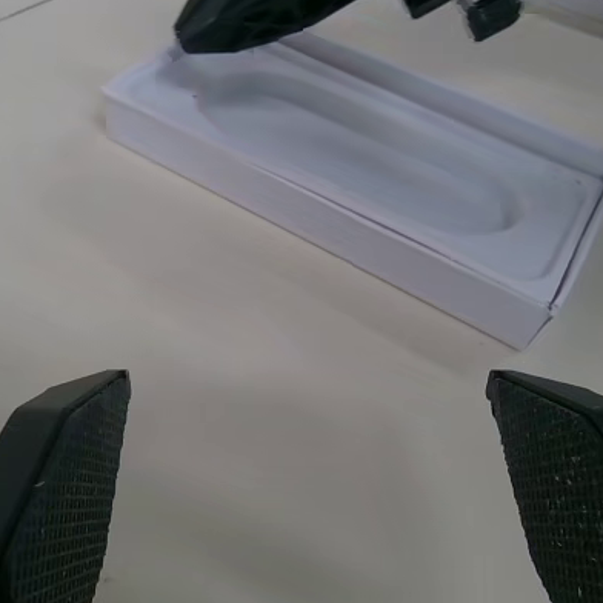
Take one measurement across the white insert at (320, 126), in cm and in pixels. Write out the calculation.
Actual size ~ 16.5 cm
Endpoints: (167, 56), (576, 243)
Apparent size = sqrt((576 - 167)**2 + (243 - 56)**2) = 450 px
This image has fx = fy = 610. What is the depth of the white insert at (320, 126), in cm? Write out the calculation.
Distance from the camera = focal length * actual size / apparent size = 610 * 16.5 / 450 = 22.4 cm
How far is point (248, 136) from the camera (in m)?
0.23
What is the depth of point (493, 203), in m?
0.22
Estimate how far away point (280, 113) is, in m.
0.24
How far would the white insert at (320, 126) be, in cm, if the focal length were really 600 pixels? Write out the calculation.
Distance from the camera = focal length * actual size / apparent size = 600 * 16.5 / 450 = 22.0 cm
